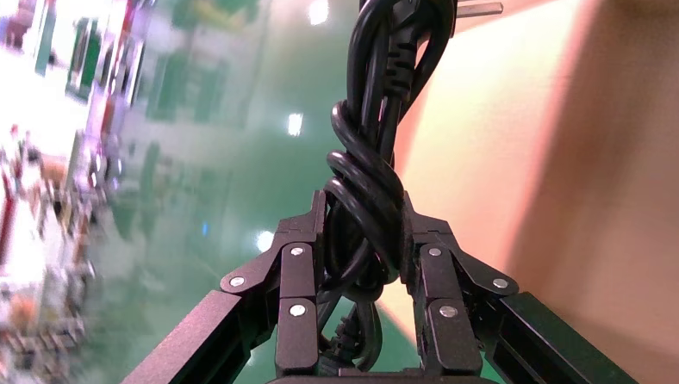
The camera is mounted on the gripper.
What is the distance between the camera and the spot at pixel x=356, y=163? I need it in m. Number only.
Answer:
0.144
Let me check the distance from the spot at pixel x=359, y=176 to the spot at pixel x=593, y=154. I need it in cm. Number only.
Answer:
20.1
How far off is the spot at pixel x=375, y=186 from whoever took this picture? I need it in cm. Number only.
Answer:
14.0
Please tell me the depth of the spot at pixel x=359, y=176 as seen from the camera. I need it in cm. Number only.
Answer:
14.0
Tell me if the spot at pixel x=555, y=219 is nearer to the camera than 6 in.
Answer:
Nope
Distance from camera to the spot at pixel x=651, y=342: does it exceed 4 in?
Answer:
Yep
